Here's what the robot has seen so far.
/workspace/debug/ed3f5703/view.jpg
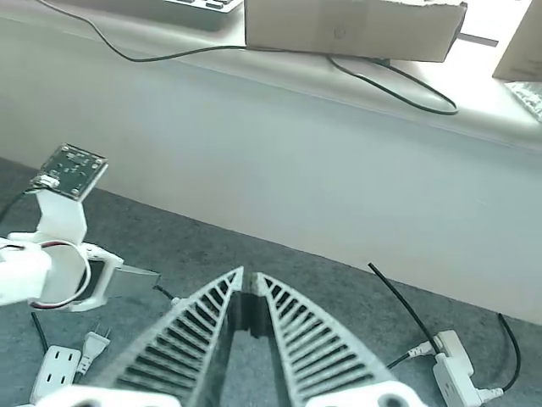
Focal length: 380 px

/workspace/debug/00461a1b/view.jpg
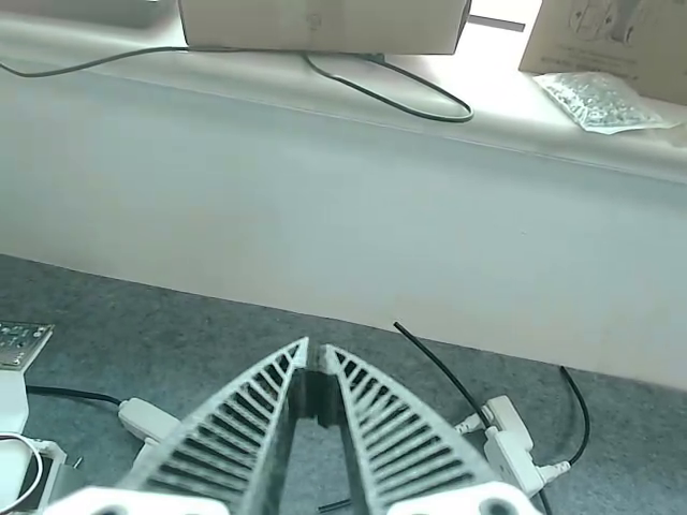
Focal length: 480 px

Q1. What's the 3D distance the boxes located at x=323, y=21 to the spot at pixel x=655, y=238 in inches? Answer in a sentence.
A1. The real-world distance between the boxes located at x=323, y=21 and the spot at pixel x=655, y=238 is approximately 12 inches.

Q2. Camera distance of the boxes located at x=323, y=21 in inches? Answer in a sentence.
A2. The z-distance from the camera to the boxes located at x=323, y=21 is 12 inches.

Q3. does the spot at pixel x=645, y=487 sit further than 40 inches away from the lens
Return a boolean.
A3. False

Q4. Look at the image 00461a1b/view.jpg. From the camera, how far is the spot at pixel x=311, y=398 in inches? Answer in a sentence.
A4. The range from the camera to the spot at pixel x=311, y=398 is 5 inches.

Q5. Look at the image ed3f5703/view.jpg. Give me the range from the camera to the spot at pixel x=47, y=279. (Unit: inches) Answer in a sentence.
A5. Along the camera's viewing axis, the spot at pixel x=47, y=279 is 11 inches out.

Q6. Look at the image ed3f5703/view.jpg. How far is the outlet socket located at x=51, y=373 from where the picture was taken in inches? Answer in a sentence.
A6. The photo places the outlet socket located at x=51, y=373 at a depth of 14 inches.

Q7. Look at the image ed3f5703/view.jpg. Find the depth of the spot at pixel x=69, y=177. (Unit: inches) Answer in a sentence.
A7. The spot at pixel x=69, y=177 appears at a camera distance of 11 inches.

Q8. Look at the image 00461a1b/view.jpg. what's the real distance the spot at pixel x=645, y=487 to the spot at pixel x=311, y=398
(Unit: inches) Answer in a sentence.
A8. Between the spot at pixel x=645, y=487 and the spot at pixel x=311, y=398, the distance is 17 inches.

